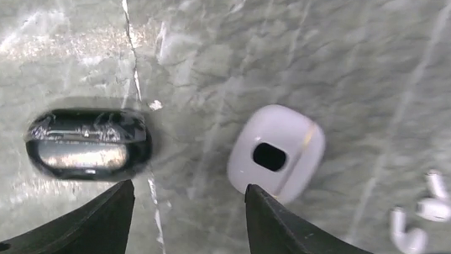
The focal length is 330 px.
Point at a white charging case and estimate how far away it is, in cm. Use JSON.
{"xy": [279, 149], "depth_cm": 17.2}
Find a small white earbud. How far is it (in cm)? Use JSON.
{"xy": [411, 241], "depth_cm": 20.3}
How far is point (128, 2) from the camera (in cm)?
17.5
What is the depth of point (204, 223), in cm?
20.7
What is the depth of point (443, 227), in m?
0.21
